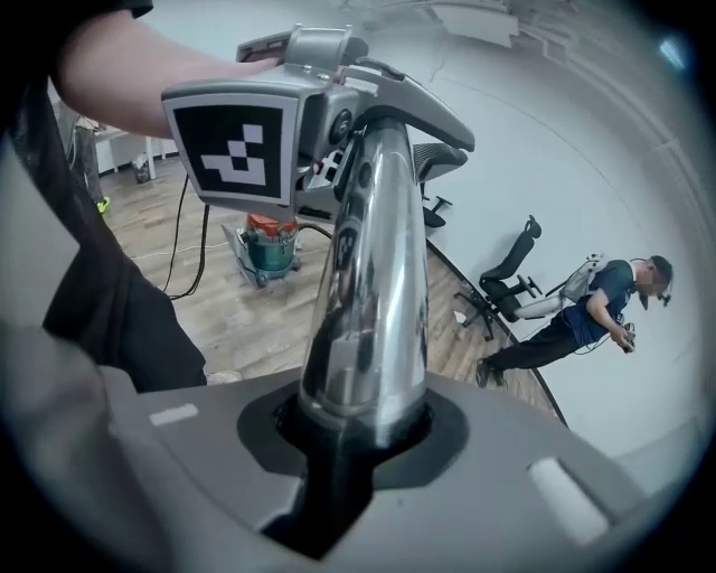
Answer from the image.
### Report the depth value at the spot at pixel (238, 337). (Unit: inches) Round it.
approximately 30 inches

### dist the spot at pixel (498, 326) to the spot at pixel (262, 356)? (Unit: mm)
approximately 2526 millimetres

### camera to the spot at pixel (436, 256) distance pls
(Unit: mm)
approximately 2171 millimetres

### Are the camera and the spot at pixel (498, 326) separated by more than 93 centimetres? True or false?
true

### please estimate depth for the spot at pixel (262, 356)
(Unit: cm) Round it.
approximately 75 centimetres

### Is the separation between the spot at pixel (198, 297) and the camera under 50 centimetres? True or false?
false

